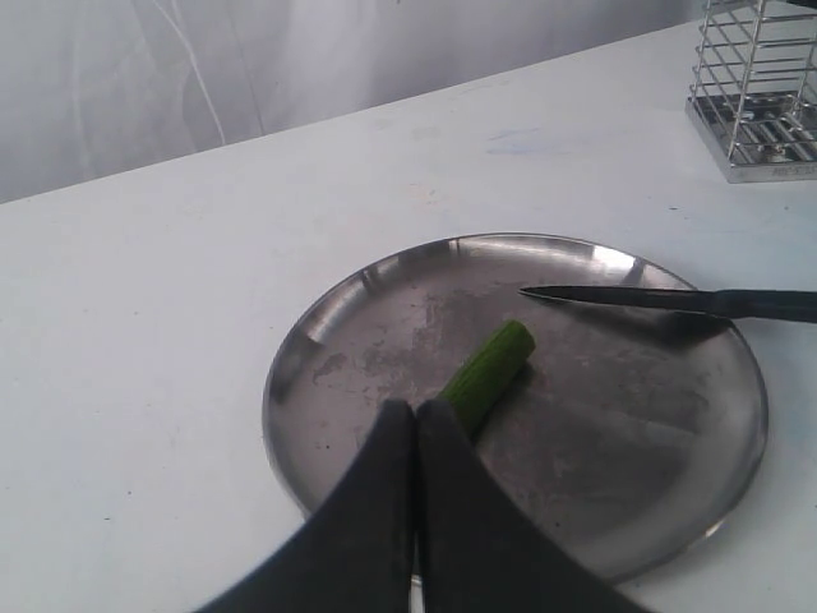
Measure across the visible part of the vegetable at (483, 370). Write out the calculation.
True span ≈ 2.6 cm
Endpoints: (469, 359), (507, 389)
Apparent span = √((507 - 469)² + (389 - 359)²) = 48 px
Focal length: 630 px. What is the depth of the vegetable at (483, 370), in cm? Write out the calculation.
Distance from the camera = focal length × true span / apparent span = 630 × 2.6 / 48 = 34.1 cm
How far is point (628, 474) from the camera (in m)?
0.284
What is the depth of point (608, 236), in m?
0.450
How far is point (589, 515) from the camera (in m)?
0.269
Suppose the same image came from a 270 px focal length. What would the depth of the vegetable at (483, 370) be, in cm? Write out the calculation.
Distance from the camera = focal length × true span / apparent span = 270 × 2.6 / 48 = 14.6 cm
